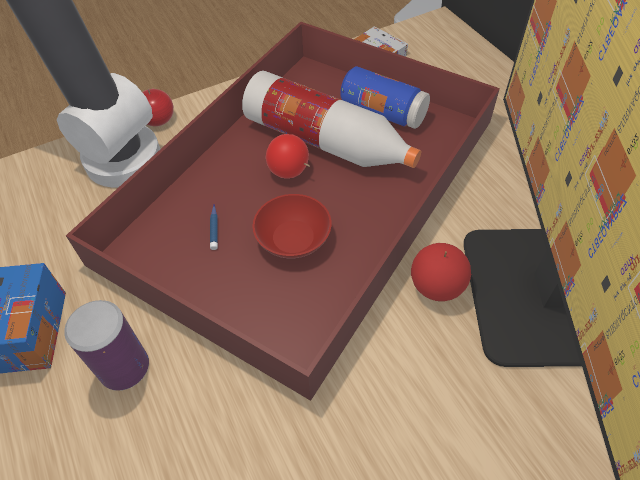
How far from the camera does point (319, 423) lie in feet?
2.27

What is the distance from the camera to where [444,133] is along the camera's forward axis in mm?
991

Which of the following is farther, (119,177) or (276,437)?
(119,177)

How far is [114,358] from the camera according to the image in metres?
0.66

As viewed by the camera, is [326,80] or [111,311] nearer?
[111,311]

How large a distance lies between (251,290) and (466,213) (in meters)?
0.36

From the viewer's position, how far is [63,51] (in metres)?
0.77

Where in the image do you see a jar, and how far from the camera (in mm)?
(385, 97), 964 mm

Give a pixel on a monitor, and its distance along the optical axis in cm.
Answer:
(578, 213), 63.5 cm

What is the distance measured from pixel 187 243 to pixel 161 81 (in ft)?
5.64

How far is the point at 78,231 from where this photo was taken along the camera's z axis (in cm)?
79.3

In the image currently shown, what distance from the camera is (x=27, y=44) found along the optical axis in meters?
2.56

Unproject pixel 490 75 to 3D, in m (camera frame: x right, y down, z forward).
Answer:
(0.329, -0.317, 1.089)

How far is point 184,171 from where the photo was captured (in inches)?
37.41

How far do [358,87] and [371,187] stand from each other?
0.19m

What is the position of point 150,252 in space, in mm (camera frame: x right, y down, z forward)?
(-256, 19, 852)

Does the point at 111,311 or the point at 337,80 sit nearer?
the point at 111,311

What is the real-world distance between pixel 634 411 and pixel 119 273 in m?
0.63

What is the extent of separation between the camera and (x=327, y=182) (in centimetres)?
92.8
